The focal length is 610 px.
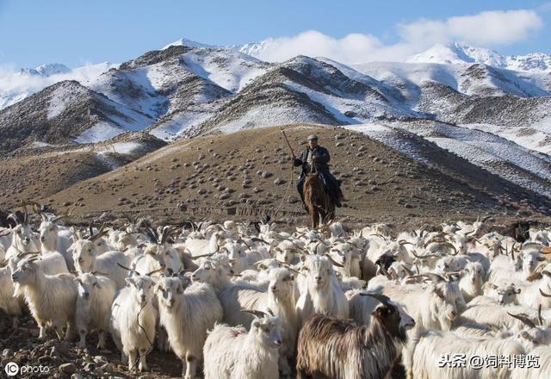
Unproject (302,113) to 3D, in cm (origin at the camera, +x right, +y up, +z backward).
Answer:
(342, 962, -7731)

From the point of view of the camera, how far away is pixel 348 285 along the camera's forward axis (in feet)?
33.2

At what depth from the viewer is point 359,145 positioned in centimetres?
4769

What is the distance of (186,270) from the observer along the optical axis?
12383mm

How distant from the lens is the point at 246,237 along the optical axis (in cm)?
1653

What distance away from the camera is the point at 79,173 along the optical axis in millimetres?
61750

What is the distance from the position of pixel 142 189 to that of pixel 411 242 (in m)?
32.5

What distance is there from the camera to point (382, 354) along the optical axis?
21.6 ft

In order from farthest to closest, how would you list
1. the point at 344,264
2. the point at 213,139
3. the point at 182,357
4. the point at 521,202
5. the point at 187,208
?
1. the point at 213,139
2. the point at 521,202
3. the point at 187,208
4. the point at 344,264
5. the point at 182,357

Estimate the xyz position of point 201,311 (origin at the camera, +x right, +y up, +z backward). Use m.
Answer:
(-1.06, -1.74, -8.73)

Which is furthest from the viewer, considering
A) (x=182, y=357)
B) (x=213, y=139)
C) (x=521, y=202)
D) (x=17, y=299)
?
(x=213, y=139)

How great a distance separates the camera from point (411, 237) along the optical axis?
17547 millimetres

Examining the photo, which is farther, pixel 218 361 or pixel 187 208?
pixel 187 208

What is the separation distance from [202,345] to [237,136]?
152 ft

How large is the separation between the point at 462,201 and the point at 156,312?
33.2m

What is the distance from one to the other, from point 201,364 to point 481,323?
3.83 m

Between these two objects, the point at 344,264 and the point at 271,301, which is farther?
the point at 344,264

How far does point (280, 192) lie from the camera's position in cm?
3941

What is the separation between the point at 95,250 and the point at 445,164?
1624 inches

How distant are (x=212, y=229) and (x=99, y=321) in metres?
9.05

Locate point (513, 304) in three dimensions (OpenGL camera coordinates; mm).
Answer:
(3392, -1638, -8727)

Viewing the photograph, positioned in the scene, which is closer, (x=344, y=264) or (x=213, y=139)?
(x=344, y=264)

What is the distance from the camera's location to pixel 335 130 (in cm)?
5141
